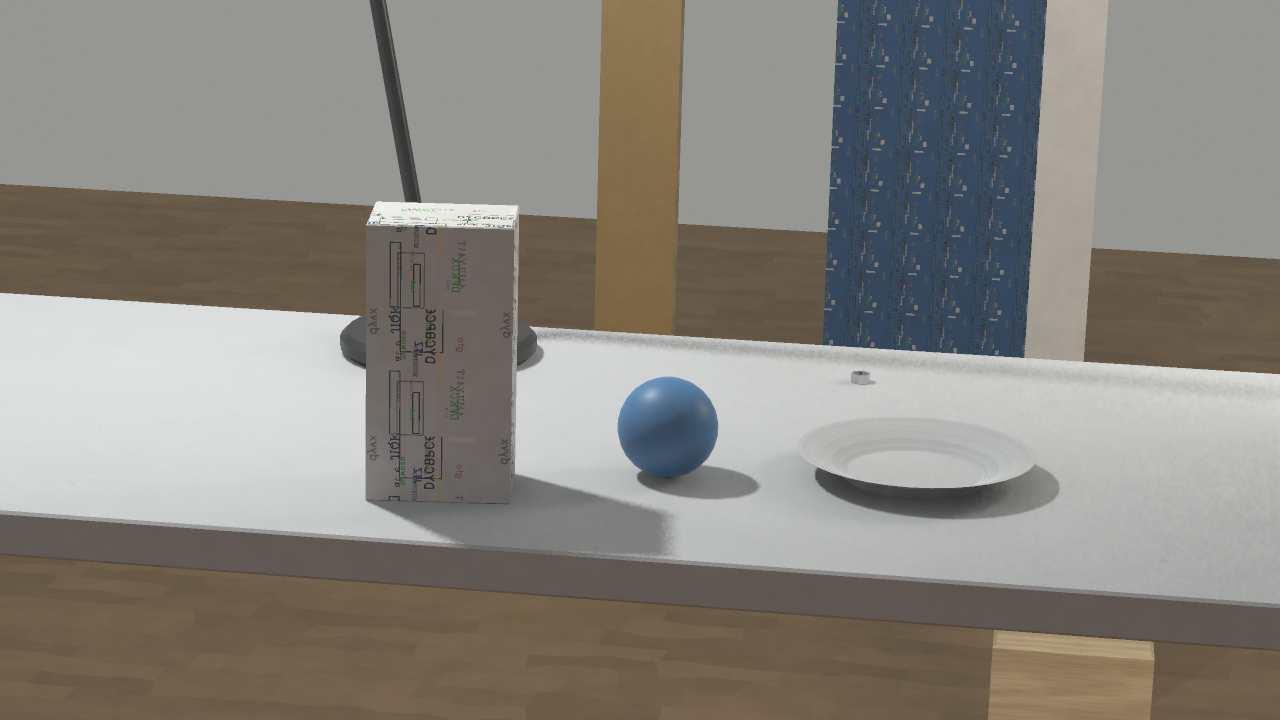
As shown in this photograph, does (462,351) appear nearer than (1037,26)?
Yes

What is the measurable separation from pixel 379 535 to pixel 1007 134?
10.851 feet

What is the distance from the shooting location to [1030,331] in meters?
3.674

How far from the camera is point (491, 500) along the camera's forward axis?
1935 millimetres

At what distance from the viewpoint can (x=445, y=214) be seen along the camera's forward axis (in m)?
1.918

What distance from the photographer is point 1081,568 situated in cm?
184.8

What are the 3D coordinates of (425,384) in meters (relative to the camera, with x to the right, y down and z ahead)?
(-0.136, 0.016, 1.915)

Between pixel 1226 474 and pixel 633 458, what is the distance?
0.405 m

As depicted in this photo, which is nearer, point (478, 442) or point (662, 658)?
point (478, 442)

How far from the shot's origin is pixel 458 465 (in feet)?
6.329

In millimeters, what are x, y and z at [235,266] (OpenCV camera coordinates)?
(-834, -193, 6219)

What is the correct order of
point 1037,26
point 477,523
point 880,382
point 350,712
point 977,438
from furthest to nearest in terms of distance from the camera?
1. point 1037,26
2. point 350,712
3. point 880,382
4. point 977,438
5. point 477,523

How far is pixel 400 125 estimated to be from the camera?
7.335 feet

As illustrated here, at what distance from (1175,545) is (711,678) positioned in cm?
223.5

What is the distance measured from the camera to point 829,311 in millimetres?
5174

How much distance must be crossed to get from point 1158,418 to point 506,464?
0.514 m

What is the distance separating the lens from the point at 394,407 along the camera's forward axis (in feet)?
6.296
